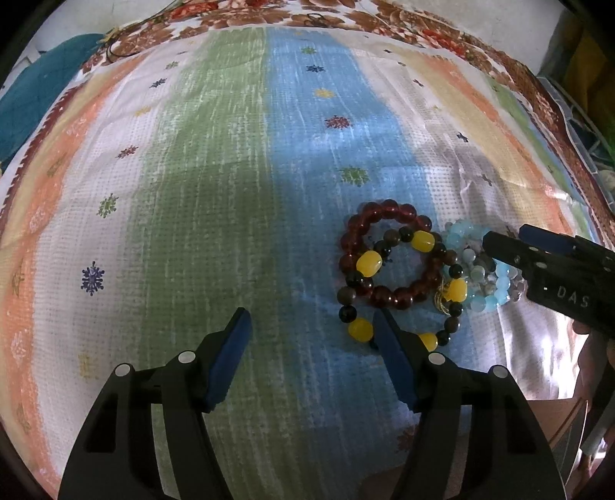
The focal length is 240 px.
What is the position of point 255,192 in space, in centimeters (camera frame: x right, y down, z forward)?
(-3.6, -3.9, 14.3)

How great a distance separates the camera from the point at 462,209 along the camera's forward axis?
6.09 inches

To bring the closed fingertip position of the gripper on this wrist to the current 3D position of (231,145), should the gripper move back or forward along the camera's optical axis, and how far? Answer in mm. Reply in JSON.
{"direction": "forward", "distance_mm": 25}

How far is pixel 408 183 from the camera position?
15.8 centimetres

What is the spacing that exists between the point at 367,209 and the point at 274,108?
0.407ft

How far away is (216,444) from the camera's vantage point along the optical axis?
83 millimetres

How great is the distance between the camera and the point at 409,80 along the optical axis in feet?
0.766

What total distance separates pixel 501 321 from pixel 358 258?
0.396 ft

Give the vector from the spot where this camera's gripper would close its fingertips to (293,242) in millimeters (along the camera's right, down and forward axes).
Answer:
(-10, -41, 4)

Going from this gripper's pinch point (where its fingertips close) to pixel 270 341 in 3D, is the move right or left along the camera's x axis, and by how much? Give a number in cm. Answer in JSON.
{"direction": "left", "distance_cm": 2.1}

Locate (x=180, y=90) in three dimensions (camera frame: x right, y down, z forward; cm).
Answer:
(-13.8, -17.3, 17.7)

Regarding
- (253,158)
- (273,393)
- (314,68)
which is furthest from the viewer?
(314,68)

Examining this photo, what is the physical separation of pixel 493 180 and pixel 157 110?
0.342 meters

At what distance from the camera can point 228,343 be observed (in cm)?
8.3

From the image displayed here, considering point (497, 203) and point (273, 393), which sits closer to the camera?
point (273, 393)

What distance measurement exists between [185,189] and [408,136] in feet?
0.609

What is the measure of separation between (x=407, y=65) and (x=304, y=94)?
0.748 ft

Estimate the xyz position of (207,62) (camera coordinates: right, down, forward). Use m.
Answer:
(-0.131, -0.241, 0.203)

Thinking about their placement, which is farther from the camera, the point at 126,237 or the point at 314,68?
the point at 314,68

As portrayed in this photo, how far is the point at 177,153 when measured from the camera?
148mm

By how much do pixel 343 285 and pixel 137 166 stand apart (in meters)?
0.178

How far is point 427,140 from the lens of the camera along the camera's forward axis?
180 mm

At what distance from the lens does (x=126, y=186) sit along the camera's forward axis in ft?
0.435

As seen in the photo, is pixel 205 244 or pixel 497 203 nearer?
pixel 205 244

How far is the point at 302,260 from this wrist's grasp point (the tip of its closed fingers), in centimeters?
3.2

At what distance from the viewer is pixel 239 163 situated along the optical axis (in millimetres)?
150

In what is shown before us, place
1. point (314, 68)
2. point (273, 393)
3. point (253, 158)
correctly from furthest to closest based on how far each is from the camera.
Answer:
point (314, 68) > point (253, 158) > point (273, 393)
